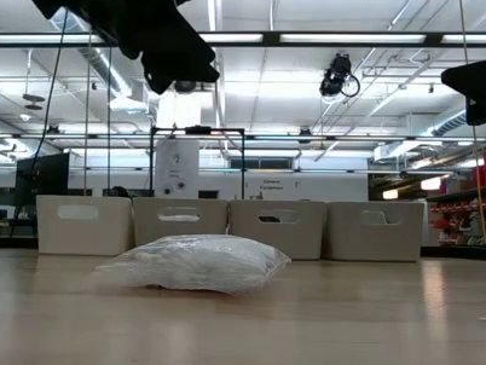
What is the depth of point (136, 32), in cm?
35.2
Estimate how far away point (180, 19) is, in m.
0.36
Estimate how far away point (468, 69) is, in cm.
37.6
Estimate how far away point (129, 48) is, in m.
0.41
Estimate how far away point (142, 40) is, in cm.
36.2
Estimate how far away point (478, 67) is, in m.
0.37
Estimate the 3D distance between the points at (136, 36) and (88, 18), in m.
0.08
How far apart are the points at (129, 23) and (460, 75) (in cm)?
31.3
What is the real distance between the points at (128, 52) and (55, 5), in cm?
10.5
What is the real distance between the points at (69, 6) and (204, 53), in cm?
16.7
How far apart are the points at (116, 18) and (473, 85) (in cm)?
34.6
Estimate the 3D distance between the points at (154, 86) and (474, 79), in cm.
32.9
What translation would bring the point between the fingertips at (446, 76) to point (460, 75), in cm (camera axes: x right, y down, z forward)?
0.8, 0.1, -0.9
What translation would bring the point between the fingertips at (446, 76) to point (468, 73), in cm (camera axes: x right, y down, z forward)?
1.5, 0.0, -1.1
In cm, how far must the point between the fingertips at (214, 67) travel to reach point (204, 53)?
2.3
